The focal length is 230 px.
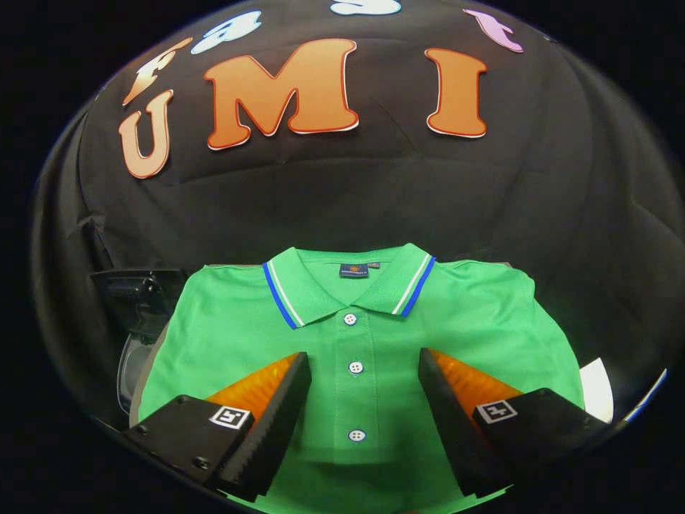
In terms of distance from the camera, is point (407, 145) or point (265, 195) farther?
point (265, 195)

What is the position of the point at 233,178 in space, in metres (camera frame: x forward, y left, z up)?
(0.550, 0.306, 0.249)

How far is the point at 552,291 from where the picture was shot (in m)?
0.733

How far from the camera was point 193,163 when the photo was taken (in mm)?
509

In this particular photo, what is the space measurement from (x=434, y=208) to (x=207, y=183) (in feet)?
2.174

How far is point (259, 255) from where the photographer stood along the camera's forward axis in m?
0.715

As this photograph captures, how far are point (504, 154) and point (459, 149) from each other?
152mm

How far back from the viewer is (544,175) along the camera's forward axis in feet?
1.532

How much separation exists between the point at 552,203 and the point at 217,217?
112.0 cm

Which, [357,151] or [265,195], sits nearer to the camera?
[357,151]

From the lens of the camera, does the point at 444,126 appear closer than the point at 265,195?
Yes

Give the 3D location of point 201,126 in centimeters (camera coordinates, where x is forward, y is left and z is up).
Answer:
(43.5, 40.3, 41.4)

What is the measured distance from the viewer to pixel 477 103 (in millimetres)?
378

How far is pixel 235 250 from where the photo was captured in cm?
70.6

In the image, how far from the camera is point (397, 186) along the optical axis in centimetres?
56.3

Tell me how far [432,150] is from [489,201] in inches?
9.92

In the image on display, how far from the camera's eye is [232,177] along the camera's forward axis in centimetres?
54.9

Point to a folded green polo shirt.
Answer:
(364,336)
